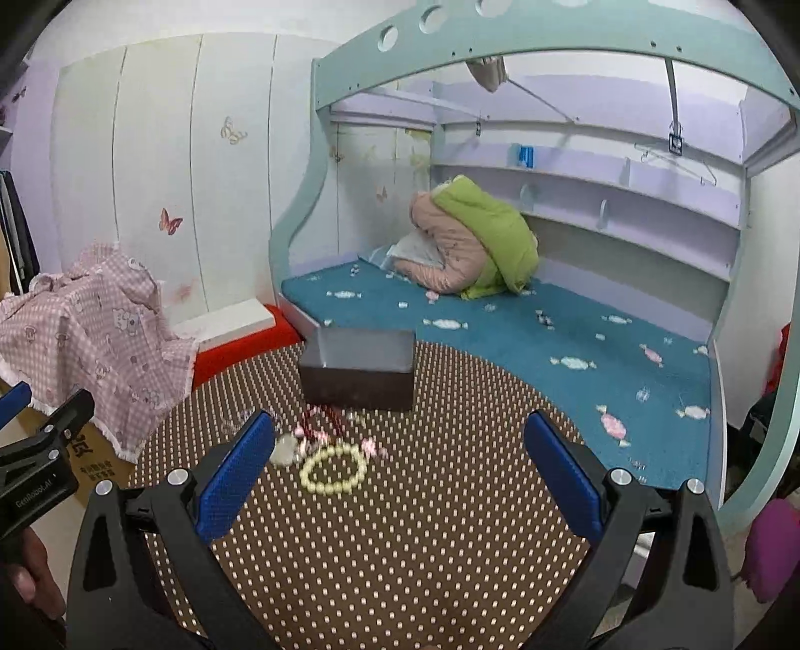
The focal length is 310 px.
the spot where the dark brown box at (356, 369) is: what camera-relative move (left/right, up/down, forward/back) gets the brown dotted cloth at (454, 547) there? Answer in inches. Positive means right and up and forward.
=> [-3.9, 5.8, 5.3]
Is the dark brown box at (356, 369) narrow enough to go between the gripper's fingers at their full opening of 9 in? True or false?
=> True
